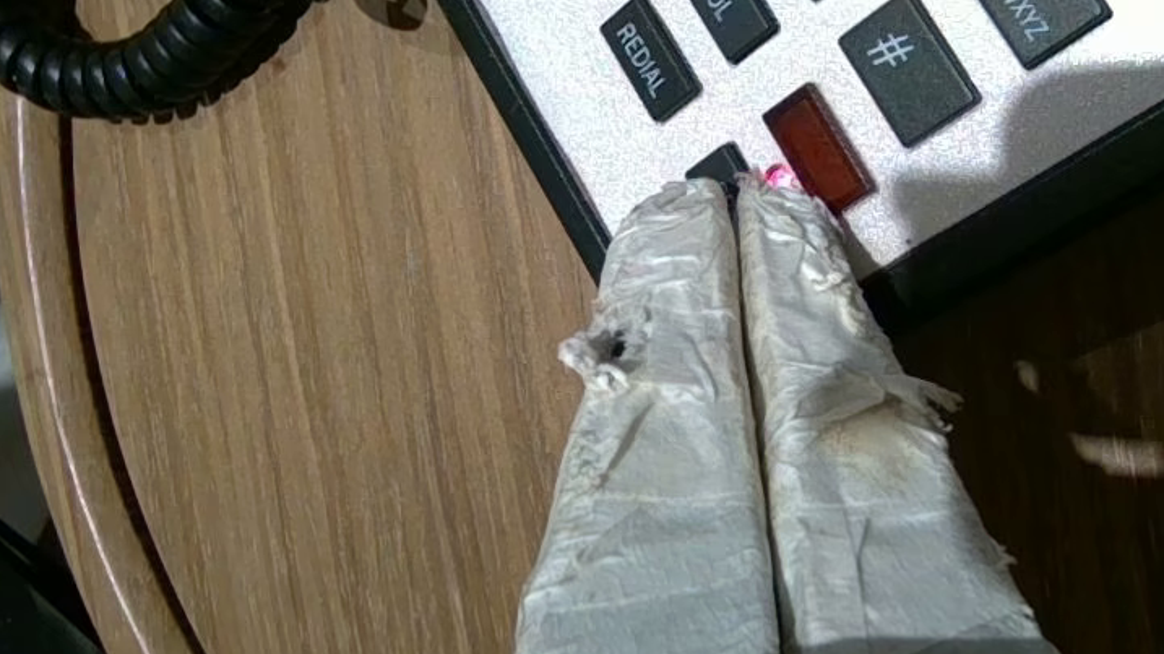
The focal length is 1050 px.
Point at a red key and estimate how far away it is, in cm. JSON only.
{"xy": [819, 146], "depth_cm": 12.1}
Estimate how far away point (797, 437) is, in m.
0.091
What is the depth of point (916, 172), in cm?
11.6
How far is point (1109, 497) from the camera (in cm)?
14.6
